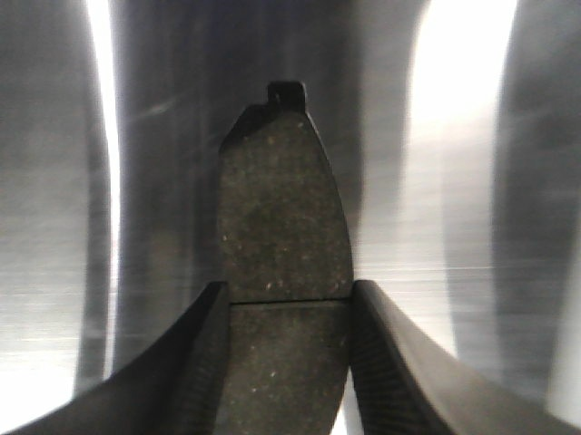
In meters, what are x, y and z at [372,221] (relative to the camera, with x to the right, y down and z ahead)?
(0.034, 0.008, 0.185)

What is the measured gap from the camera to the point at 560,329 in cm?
21.8

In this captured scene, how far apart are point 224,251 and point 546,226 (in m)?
0.16

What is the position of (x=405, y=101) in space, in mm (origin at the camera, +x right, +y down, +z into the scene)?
(45, -40, 175)

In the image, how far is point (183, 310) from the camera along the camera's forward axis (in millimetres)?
201

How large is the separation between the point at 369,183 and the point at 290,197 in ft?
0.24

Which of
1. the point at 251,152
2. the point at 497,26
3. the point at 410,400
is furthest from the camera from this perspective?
the point at 497,26

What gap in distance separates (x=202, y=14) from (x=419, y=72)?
0.280ft

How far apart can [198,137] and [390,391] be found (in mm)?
127

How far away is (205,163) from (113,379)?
0.11 m

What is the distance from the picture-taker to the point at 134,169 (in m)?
0.18

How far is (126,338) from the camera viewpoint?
0.19 metres

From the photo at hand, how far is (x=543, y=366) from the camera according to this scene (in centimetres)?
21.4

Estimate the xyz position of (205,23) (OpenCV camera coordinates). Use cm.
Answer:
(-3.2, -6.8, 17.0)

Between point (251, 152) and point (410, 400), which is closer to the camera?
point (410, 400)

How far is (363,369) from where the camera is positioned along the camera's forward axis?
10.4cm

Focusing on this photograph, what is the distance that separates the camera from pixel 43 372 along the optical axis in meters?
0.19

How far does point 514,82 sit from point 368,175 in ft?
0.23

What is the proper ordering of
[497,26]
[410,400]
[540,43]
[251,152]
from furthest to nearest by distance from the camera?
[540,43] → [497,26] → [251,152] → [410,400]

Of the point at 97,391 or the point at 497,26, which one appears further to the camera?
the point at 497,26

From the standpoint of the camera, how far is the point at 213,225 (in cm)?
19.4

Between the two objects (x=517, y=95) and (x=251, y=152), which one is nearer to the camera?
(x=251, y=152)

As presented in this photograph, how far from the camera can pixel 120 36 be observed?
6.80 inches
